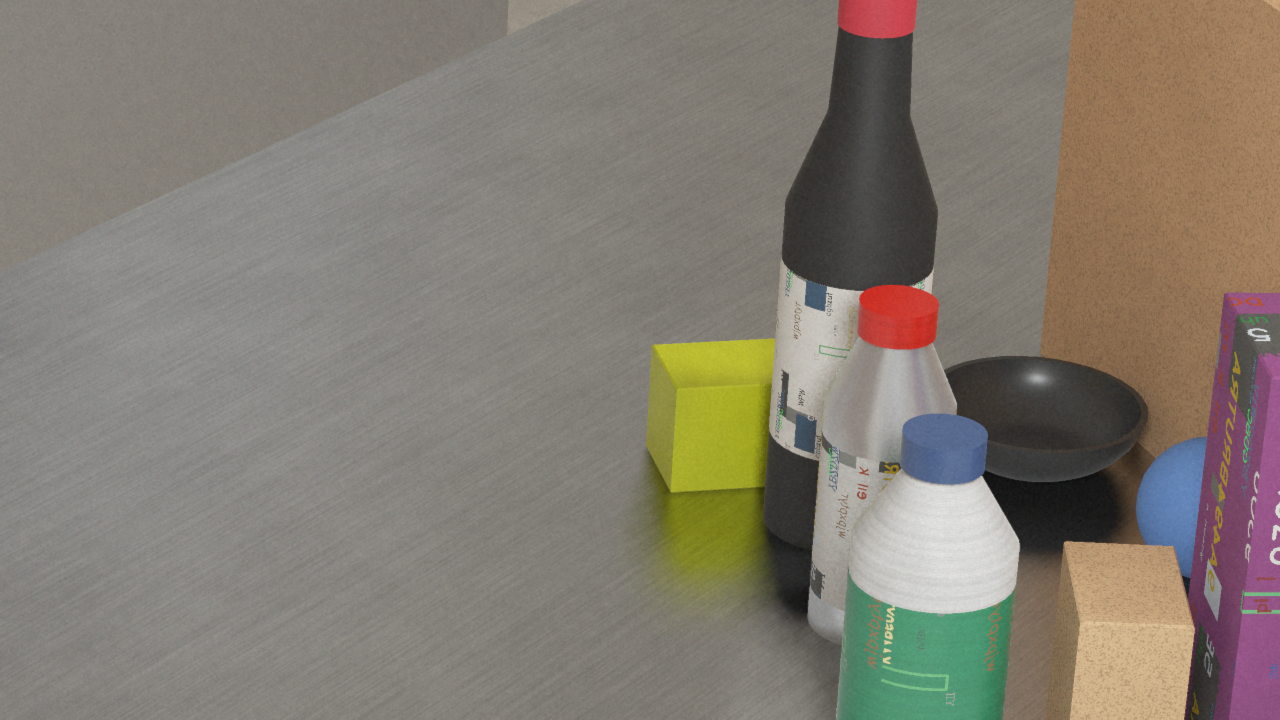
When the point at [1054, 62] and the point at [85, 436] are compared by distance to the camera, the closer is the point at [85, 436].
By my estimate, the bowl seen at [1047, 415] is 1.8 meters from the camera.
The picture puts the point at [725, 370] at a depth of 1.8 meters.
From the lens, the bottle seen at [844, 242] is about 1.7 meters away.
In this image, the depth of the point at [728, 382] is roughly 1.8 meters.
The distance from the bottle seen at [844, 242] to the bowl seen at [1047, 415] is 0.2 meters.
